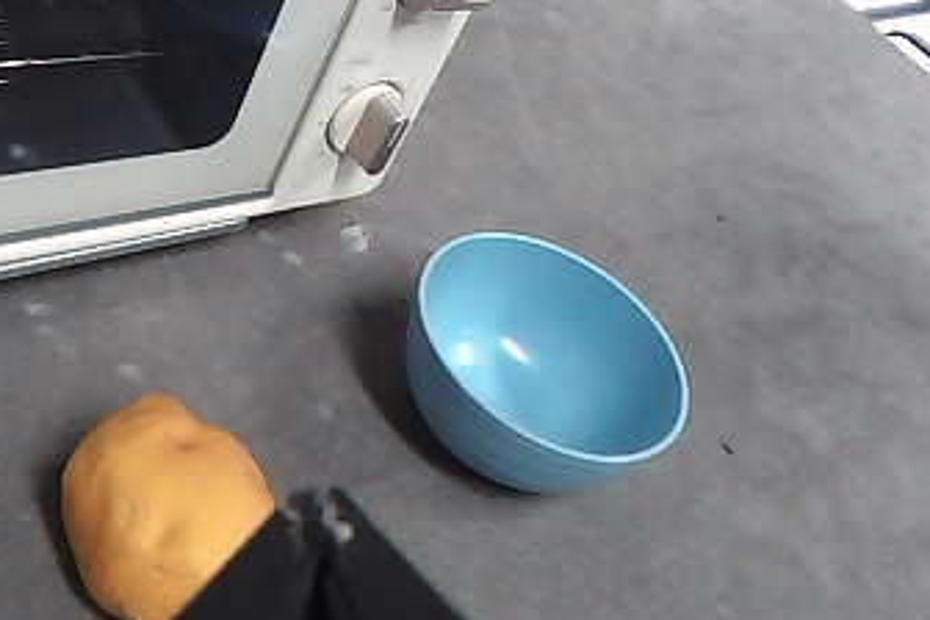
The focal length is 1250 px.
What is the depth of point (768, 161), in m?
0.802
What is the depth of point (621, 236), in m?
0.689
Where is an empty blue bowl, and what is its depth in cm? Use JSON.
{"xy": [546, 363], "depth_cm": 56.1}
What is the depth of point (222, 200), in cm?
53.2
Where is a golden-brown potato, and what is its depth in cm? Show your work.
Location: (161, 510)
Opposite edges: (80, 579), (223, 428)
Size in pixels = √((223 - 80)² + (579 - 428)²) = 208 px
True size ≈ 6.6 cm
Depth = focal length · true size / size in pixels = 1250 · 6.6 / 208 = 39.7 cm
